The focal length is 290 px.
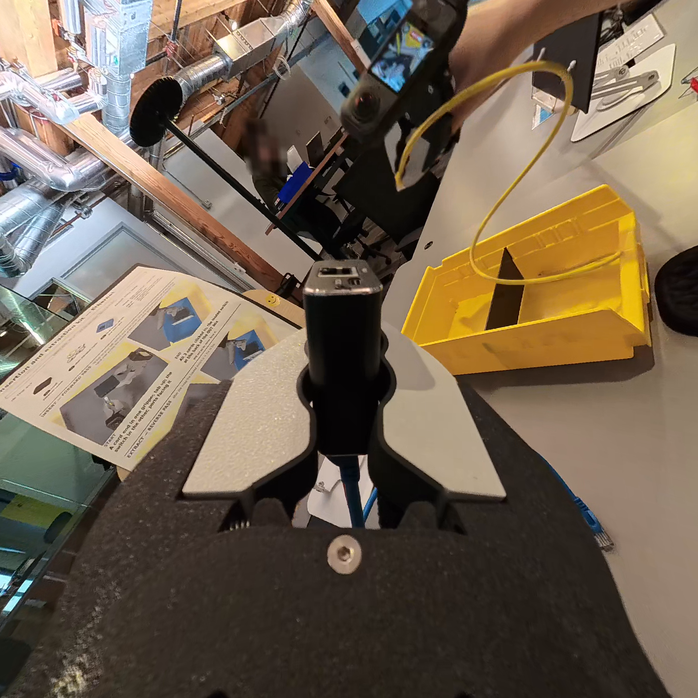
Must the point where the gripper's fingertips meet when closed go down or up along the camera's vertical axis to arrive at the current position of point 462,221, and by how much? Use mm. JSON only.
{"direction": "up", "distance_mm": 380}

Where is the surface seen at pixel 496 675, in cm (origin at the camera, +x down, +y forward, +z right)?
(4.2, 3.8, 1.9)

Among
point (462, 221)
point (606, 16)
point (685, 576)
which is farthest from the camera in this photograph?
point (606, 16)

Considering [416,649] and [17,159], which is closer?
[416,649]

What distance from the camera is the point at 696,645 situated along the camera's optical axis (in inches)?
7.79

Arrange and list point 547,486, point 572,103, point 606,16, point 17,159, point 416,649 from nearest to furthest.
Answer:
point 416,649 < point 547,486 < point 572,103 < point 606,16 < point 17,159

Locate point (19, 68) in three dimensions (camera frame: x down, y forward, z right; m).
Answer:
(-1.930, 2.018, -2.274)

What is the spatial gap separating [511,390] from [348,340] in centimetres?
40.3

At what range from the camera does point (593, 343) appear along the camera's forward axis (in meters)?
0.322

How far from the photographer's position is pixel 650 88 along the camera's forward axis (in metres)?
0.620

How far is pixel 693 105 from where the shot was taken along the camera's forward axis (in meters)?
0.473

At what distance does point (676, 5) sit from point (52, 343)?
156.1cm

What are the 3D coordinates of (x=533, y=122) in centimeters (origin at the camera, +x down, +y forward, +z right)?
(-72.4, 93.7, 59.2)

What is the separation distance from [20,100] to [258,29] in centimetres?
357.4

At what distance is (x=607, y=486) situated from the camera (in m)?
0.278

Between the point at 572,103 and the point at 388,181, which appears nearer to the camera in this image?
the point at 572,103

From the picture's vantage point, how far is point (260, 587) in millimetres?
45

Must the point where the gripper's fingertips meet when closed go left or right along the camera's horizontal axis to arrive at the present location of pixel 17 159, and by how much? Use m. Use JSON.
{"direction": "left", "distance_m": 2.549}

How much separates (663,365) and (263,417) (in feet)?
1.354

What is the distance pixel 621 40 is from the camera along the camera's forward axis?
83.6 centimetres

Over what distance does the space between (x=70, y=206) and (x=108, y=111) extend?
3.988ft

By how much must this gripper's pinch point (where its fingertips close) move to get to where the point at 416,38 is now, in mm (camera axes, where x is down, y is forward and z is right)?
(-241, 91, 55)

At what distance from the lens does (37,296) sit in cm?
311.5

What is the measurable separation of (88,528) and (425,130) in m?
5.292

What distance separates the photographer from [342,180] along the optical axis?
143.4cm

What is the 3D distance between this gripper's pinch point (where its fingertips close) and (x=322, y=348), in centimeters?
6.1

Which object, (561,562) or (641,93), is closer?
(561,562)
